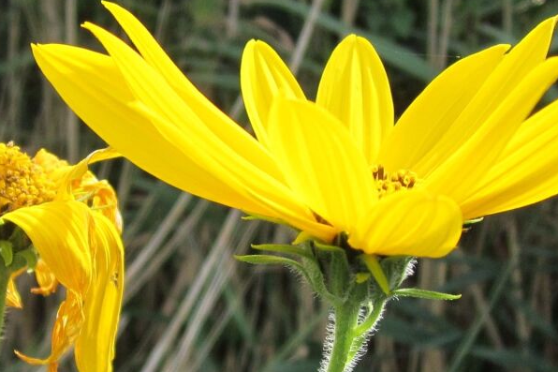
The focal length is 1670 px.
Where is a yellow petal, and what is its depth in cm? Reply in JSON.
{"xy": [131, 124], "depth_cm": 20.8}
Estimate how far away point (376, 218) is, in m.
0.20
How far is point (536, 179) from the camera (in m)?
0.21
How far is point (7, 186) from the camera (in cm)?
24.0
